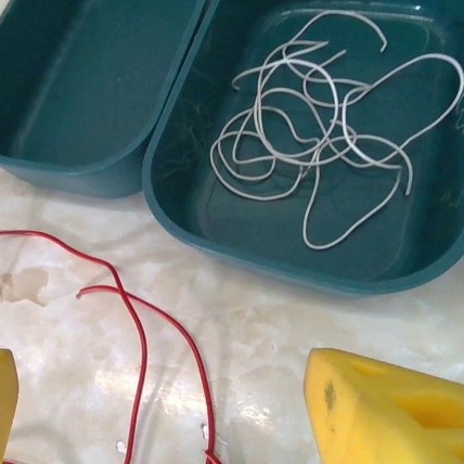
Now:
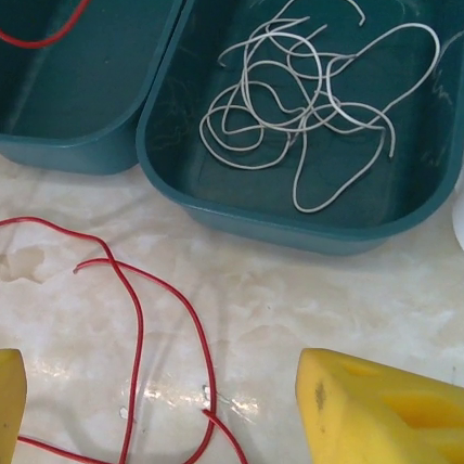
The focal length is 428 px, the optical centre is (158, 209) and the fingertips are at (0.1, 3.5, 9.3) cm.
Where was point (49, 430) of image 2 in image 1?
[44, 458]
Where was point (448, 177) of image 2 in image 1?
out of view
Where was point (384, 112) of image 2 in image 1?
[402, 147]
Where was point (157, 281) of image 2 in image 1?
[160, 312]
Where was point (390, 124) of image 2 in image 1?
[408, 160]
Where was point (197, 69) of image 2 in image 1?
[210, 92]
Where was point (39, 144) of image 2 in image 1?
[45, 170]
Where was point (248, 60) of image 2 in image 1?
[263, 85]
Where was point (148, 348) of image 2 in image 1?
[149, 381]
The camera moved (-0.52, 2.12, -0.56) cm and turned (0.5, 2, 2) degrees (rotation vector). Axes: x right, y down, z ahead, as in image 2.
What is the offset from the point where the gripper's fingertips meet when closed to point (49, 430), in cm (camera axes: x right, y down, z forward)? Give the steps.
In image 1: (44, 458)
Lens distortion: small
With the camera's turn undone = (44, 458) rotated by (-0.5, -2, -2) degrees = (36, 470)
Parallax in y = 470 − 430 = 40 px
Pixels from centre = 470 − 209 = 261 px
Depth = (focal length × move down − pixels from centre × move ahead) / parallax = (428 × 2.12 − 261 × (-0.56)) / 40 = (907.36 − (-146.16)) / 40 = 1053.52 / 40 = 26.3 cm
Right of the camera ≈ -6.8 cm
Down from the camera ≈ 13.8 cm
From the fingertips = (right, down, depth) − fingertips = (-6.8, 13.8, 26.3) − (0.1, 3.5, 9.3) = (-6.9, 10.3, 17.0) cm
Between the fingers? no
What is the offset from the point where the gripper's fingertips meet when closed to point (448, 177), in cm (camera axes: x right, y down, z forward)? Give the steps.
In image 1: out of view, so can't triangulate
Depth by eye ≈ 19.1 cm
Right of the camera ≈ 13.1 cm
Down from the camera ≈ -1.5 cm
From the fingertips = (right, down, depth) − fingertips = (13.1, -1.5, 19.1) − (0.1, 3.5, 9.3) = (13.0, -5.0, 9.8) cm
Between the fingers? no
